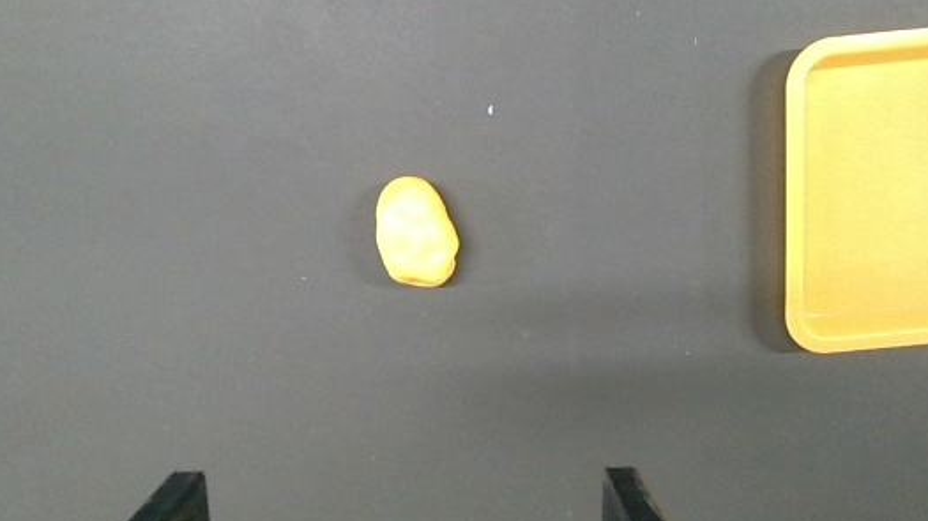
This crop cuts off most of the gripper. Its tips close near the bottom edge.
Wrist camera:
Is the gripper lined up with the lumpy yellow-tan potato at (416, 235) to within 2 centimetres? No.
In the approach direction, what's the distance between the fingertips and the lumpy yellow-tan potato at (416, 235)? 39.9 centimetres ahead.
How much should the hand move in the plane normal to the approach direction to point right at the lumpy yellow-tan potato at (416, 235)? Shift 1.9 centimetres to the left and 4.4 centimetres up.
